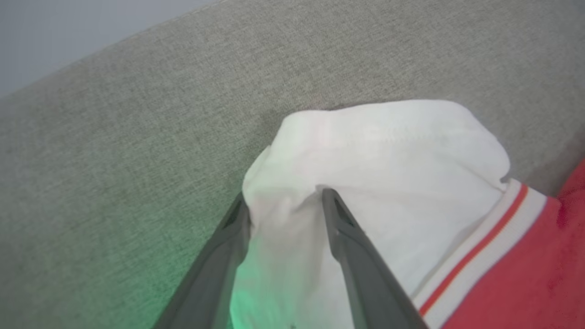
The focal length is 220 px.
how far away is the spot at 489,27 from the camera in this shot 14 cm
Is distance camera to the spot at 525,154 smaller than 26 cm? Answer yes or no. Yes
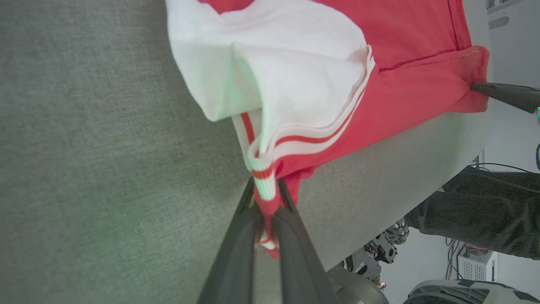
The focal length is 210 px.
how far away is the spot at 53,213 from the camera in this shot 10 cm
Is distance camera to the spot at 132,203 smaller than 5.3 cm? Answer yes or no. No
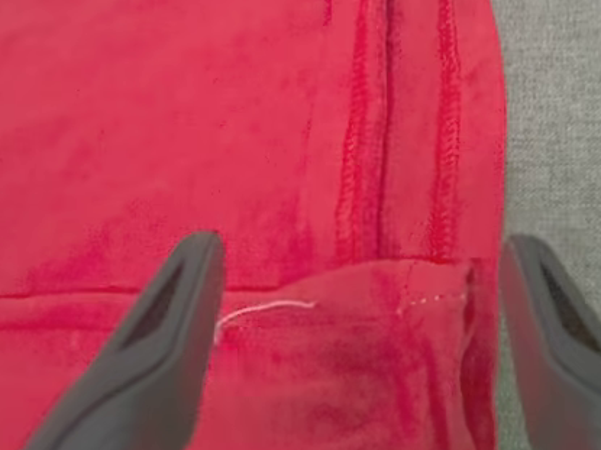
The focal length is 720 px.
how far away is the spot at 259,0 from the camera in this shot 22 cm
Is distance camera to the spot at 381,207 smaller than 11 cm? Answer yes or no. No
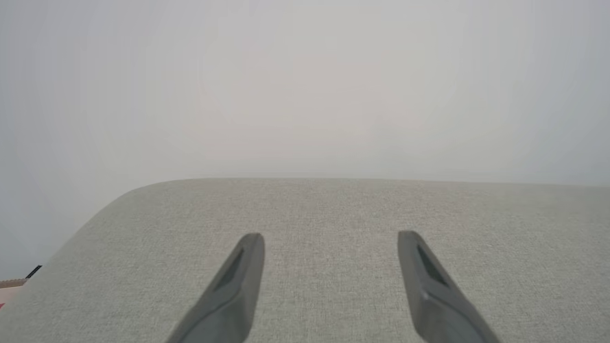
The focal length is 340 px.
how far away is the spot at 293,44 from the camera in this shot 56 cm
Is distance camera to the spot at 224,198 smaller than 20 cm? Answer yes or no. No
